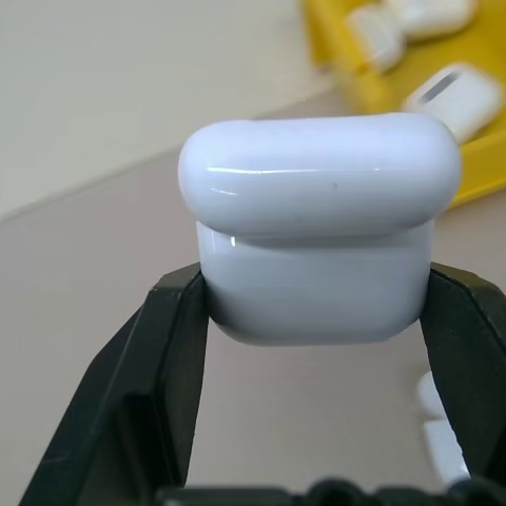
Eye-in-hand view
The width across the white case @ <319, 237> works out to 5 cm.
